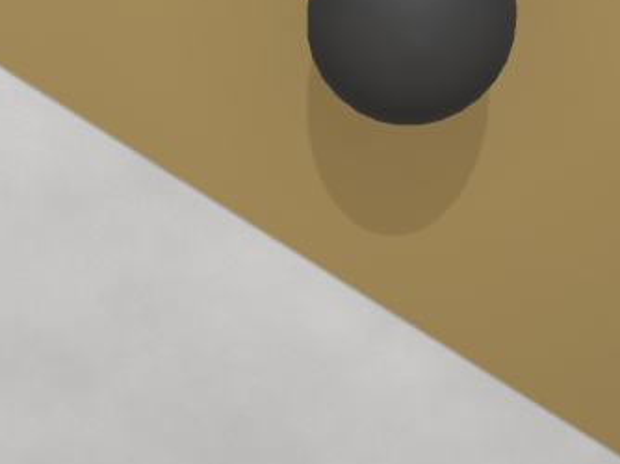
Weighing the surface at 329,431 against the ball near 411,17 for camera distance, the nearer is the ball near 411,17.
The distance from the camera to the surface at 513,214 is 23 centimetres.
In camera coordinates, the surface at 129,17 has a depth of 21 centimetres.
